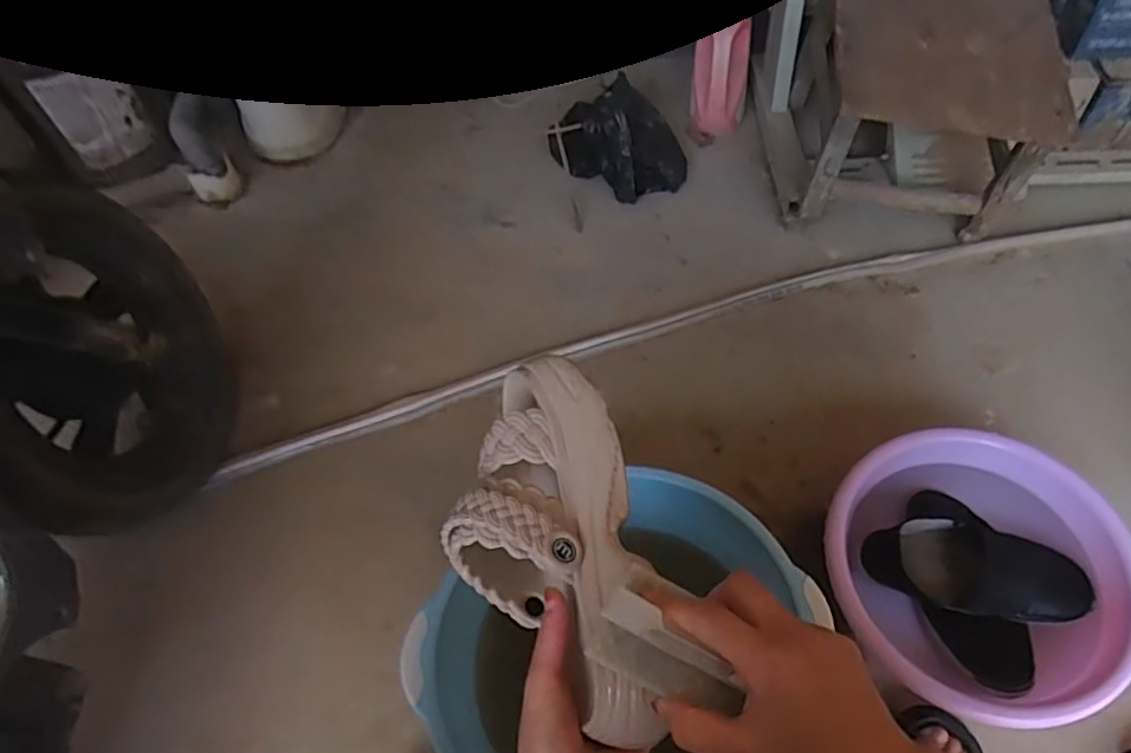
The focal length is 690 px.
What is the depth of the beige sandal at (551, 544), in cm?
44.8
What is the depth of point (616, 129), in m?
1.159
